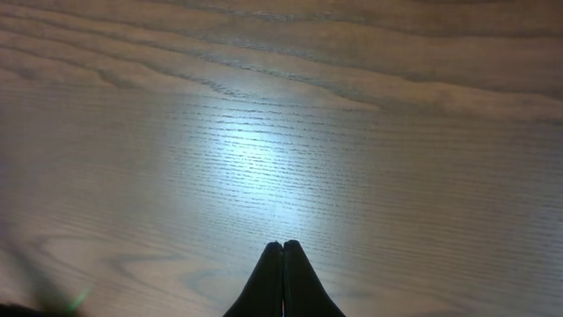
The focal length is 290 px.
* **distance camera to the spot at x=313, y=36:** 0.173 meters
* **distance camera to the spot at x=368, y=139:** 0.197 meters
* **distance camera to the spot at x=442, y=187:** 0.202 meters
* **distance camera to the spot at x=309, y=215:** 0.239 meters
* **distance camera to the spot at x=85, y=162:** 0.267 meters
